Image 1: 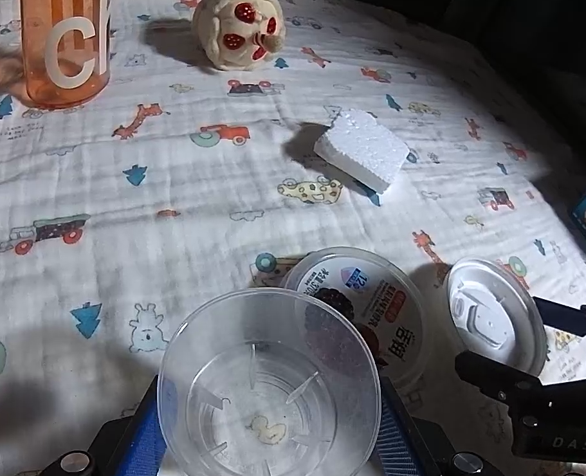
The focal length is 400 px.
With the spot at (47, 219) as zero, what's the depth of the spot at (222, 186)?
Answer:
approximately 5.3cm
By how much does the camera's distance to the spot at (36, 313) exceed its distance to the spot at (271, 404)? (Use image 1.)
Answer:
approximately 3.0cm
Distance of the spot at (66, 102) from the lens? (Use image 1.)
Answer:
approximately 26.0cm
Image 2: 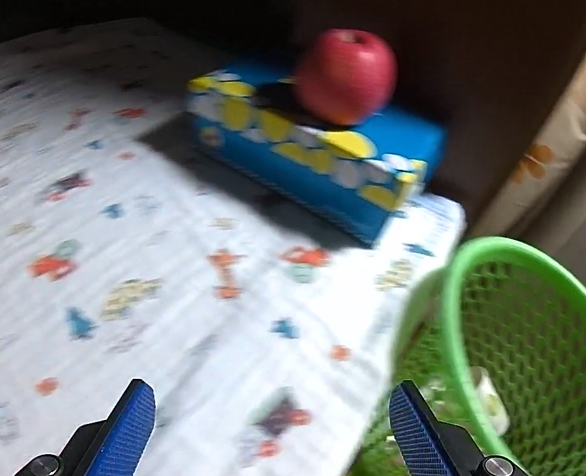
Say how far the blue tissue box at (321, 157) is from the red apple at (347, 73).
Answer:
approximately 7.3cm
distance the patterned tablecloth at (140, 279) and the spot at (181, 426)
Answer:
approximately 11.8cm
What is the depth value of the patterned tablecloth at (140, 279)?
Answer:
approximately 28.2cm
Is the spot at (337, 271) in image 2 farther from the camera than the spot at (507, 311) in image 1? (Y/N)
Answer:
Y
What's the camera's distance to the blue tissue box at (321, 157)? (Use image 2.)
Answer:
approximately 32.3cm
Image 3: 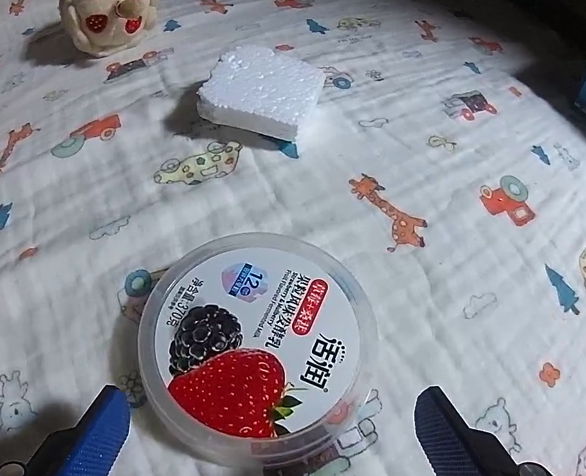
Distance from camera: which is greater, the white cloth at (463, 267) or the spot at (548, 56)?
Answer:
the spot at (548, 56)
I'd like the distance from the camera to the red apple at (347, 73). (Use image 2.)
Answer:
approximately 29.3cm
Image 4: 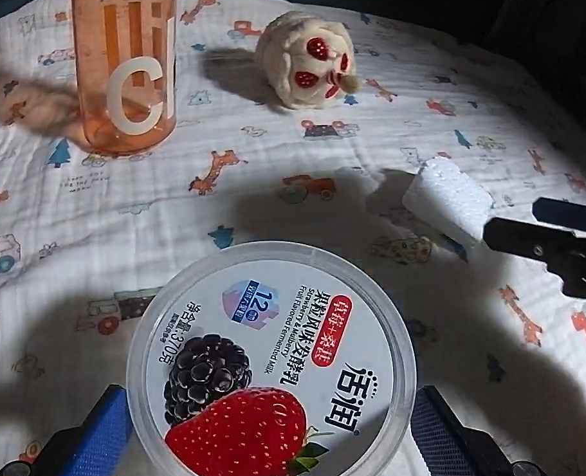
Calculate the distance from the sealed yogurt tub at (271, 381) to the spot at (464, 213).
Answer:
approximately 20.8cm
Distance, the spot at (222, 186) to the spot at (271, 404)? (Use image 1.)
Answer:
approximately 15.5cm
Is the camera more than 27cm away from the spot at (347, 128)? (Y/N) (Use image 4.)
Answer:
Y
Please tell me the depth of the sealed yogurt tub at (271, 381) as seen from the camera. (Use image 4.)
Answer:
approximately 10.7cm
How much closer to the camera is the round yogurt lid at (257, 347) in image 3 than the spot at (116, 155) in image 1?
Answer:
11.1cm
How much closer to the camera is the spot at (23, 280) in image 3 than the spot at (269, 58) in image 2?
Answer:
26.6cm
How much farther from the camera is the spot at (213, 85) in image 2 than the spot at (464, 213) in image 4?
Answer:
8.5cm
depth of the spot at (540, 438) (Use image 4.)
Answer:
approximately 18.5cm
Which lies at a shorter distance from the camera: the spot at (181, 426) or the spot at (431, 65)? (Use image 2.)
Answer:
the spot at (181, 426)
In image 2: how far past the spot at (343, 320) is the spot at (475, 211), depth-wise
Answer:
approximately 14.6cm
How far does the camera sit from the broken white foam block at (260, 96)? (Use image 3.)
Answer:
approximately 20.4cm
